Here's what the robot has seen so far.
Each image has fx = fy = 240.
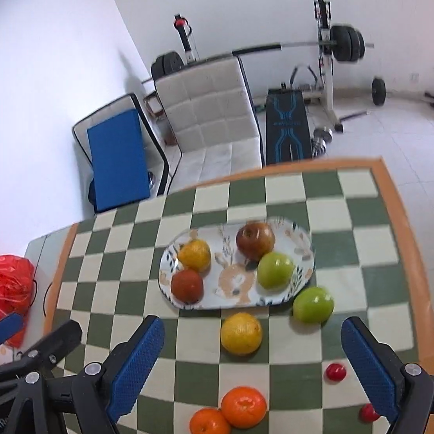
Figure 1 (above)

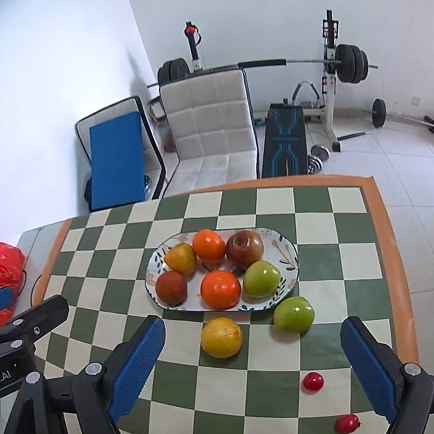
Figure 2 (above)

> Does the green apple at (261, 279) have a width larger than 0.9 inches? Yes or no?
yes
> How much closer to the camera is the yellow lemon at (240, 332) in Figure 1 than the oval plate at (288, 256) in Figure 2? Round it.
4 inches
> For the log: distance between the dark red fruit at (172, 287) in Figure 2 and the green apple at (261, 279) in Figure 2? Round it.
6 inches
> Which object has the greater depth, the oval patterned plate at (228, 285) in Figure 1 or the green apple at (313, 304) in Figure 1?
the oval patterned plate
